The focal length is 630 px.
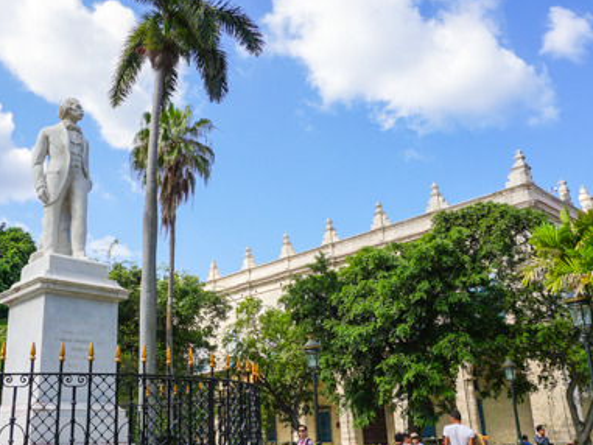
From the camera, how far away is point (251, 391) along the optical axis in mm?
6214

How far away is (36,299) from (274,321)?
2586 cm

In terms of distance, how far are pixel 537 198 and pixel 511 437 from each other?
12525 millimetres

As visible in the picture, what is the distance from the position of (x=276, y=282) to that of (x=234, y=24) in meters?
25.9

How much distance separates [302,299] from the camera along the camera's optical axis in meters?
29.5

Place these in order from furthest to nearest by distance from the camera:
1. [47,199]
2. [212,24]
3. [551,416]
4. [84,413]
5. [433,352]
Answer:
[551,416] > [433,352] > [212,24] > [47,199] > [84,413]

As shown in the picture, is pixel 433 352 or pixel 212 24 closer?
pixel 212 24

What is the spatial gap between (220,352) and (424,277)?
1519 centimetres

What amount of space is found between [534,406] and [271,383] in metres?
13.4

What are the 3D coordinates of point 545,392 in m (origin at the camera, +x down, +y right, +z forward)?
(8.45, 12.27, 32.79)

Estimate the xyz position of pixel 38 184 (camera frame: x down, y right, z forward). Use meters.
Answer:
(-0.50, -3.37, 8.02)

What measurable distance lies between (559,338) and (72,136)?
21716 millimetres

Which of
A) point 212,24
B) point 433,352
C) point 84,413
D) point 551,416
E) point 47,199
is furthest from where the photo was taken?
point 551,416

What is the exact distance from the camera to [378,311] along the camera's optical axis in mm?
25415

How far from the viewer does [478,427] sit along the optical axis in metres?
34.0

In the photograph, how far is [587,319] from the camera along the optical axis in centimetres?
1216

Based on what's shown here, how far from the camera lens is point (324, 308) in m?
29.2

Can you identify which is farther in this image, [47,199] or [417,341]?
[417,341]

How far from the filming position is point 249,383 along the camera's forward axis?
20.6 feet

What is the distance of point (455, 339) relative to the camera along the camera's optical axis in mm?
24730

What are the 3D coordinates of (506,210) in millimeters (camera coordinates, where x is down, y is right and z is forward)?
(-488, 8644, 27185)

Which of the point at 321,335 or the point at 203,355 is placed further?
the point at 203,355

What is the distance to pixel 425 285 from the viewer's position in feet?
82.0
